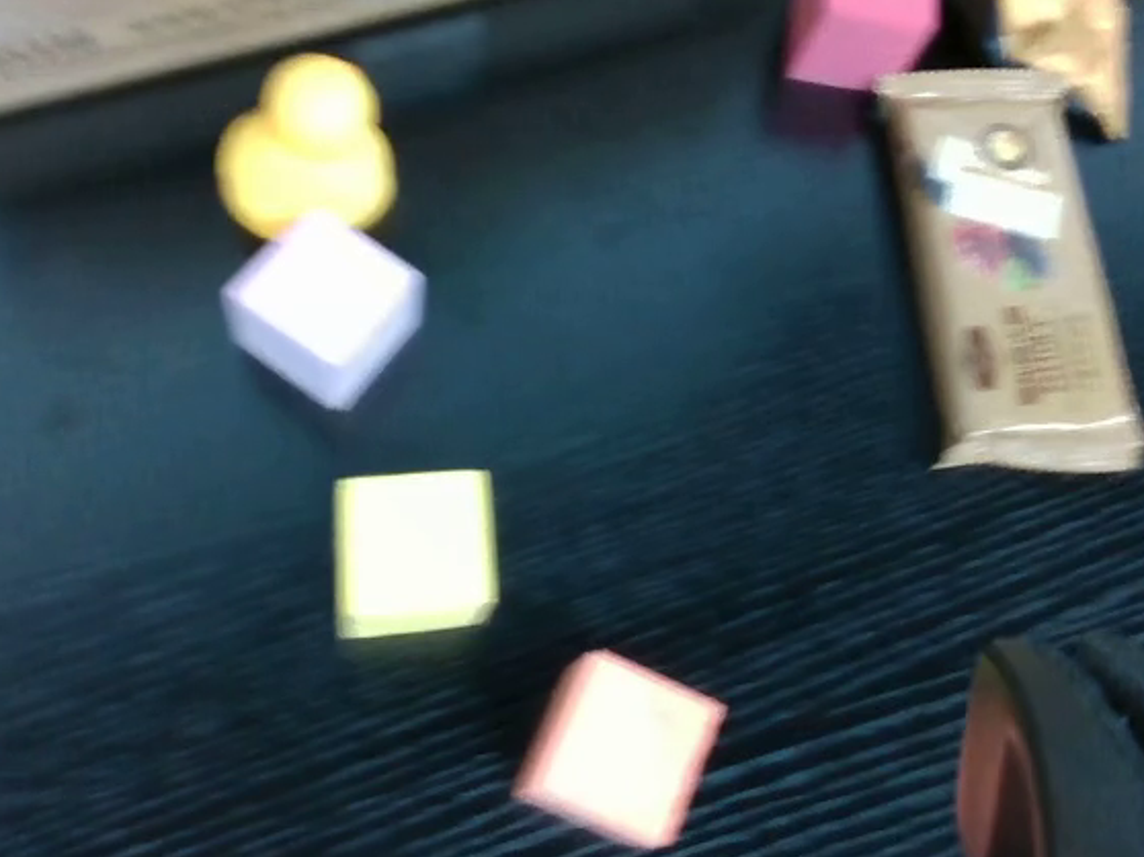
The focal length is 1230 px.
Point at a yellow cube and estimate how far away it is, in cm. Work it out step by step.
Pixel: (413, 550)
Edges: (409, 474), (419, 632)
Apparent size = √((419 - 409)² + (632 - 474)²) = 158 px
True size ≈ 4.3 cm
Distance from the camera = focal length × true size / apparent size = 1230 × 4.3 / 158 = 33.5 cm
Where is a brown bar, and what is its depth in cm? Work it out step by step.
Pixel: (1009, 269)
Edges: (916, 289), (1100, 258)
Apparent size = √((1100 - 916)² + (289 - 258)²) = 187 px
True size ≈ 5.9 cm
Distance from the camera = focal length × true size / apparent size = 1230 × 5.9 / 187 = 38.8 cm
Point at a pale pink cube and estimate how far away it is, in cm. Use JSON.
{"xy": [620, 745], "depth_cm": 30.6}
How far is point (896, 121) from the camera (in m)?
0.42
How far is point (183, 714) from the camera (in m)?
0.33
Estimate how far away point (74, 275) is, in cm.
36.7
